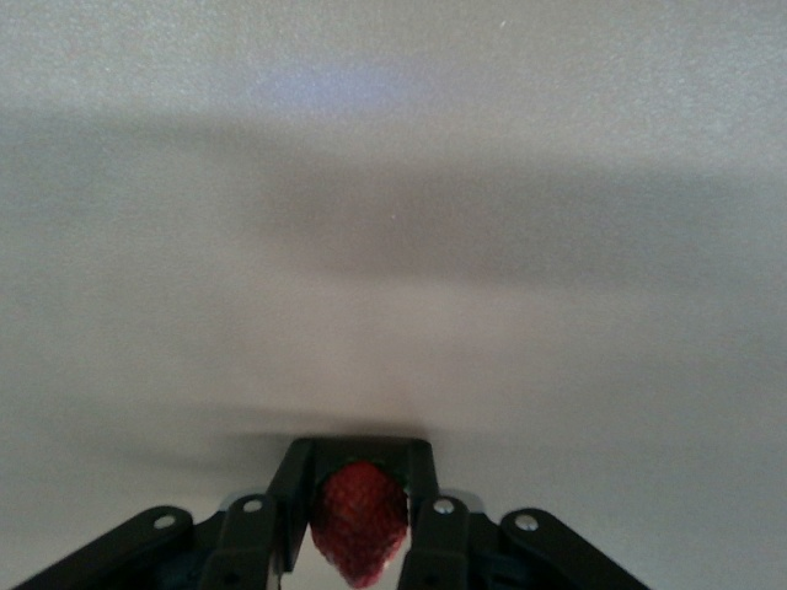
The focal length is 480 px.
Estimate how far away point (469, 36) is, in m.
0.11
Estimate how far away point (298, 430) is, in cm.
14.6
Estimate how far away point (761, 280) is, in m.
0.13
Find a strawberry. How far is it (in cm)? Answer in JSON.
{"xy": [359, 510], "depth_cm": 13.2}
